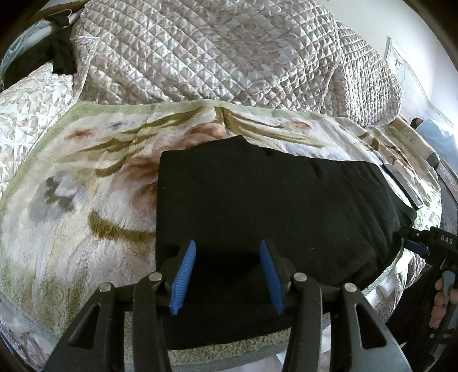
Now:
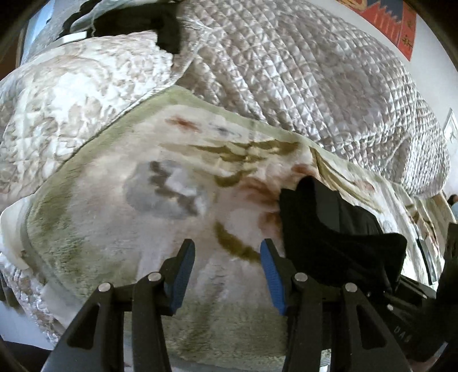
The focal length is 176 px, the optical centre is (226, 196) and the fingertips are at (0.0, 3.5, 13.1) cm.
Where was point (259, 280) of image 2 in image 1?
[120, 258]
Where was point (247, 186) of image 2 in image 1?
[128, 167]
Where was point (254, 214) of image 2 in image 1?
[130, 191]
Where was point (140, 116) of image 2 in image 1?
[43, 143]
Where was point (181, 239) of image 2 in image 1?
[56, 235]
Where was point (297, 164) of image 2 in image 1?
[193, 126]
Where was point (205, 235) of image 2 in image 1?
[77, 226]
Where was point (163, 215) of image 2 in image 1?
[48, 219]
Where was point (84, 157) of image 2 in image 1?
[7, 196]
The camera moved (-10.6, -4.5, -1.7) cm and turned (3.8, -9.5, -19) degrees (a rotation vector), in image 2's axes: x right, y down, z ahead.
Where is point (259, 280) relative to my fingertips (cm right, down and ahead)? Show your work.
In image 1: (120, 258)
Lens distortion: too large to triangulate
Depth: about 14.4 cm
Right of the camera: about 3.0 cm
Down from the camera: about 7.6 cm
From the fingertips = (right, down, depth) - fingertips = (3.0, 7.6, 14.4) - (0.0, 3.5, 13.1) = (3.0, 4.1, 1.3) cm
Is that point where the fingertips would close? no
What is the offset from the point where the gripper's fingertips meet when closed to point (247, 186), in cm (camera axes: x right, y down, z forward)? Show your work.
In image 1: (128, 167)
Lens distortion: too large to triangulate
Depth: about 24.3 cm
Right of the camera = (x - centre x) * depth / focal length = (247 - 226) * 24.3 / 176 = 2.9 cm
Down from the camera = (y - centre y) * depth / focal length = (186 - 196) * 24.3 / 176 = -1.4 cm
From the fingertips = (right, down, depth) - fingertips = (2.9, -1.4, 24.3) - (0.0, 3.5, 13.1) = (2.9, -4.9, 11.2) cm
Is that point where the fingertips would close? no
